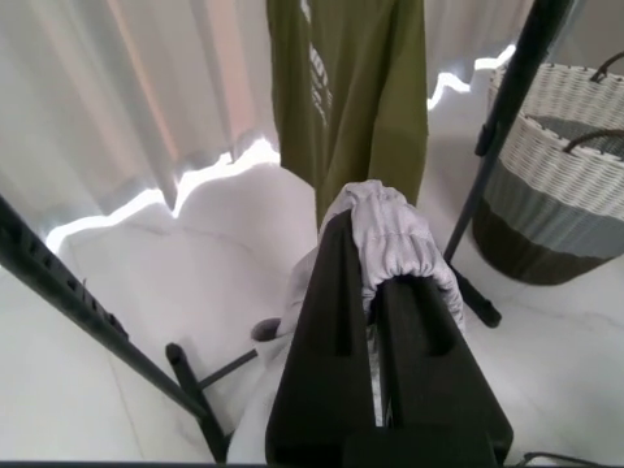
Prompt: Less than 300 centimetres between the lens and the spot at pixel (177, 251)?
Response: yes

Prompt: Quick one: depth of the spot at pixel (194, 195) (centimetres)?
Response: I'd estimate 136.6 centimetres.

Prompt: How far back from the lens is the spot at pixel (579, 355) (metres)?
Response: About 1.024 metres.

